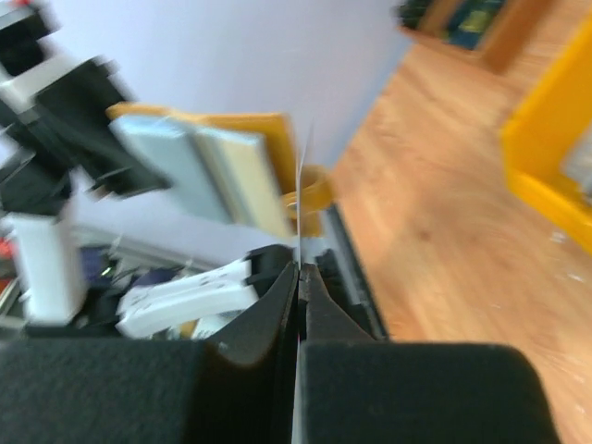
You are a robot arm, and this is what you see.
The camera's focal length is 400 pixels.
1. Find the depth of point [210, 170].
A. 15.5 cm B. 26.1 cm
B.
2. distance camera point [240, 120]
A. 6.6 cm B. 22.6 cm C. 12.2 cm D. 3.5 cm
B.
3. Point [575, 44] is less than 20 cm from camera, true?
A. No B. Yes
A.
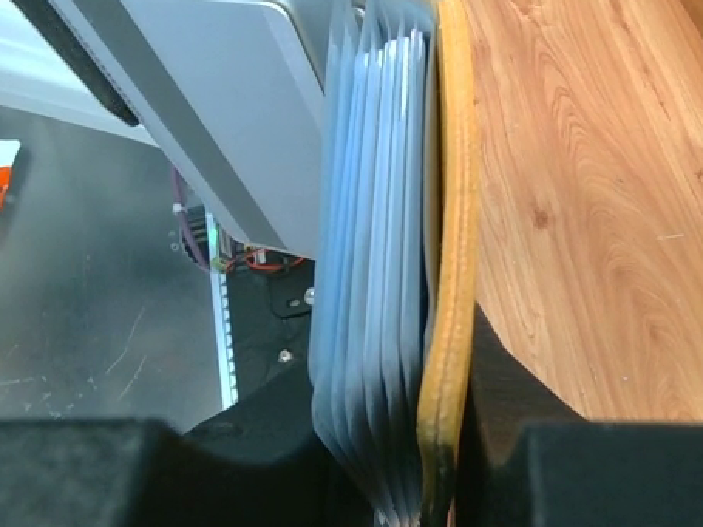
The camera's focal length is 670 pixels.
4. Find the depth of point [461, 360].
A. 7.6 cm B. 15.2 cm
A.
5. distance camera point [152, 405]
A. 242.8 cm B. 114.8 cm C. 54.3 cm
C.
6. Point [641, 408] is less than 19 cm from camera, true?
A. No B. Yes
A.
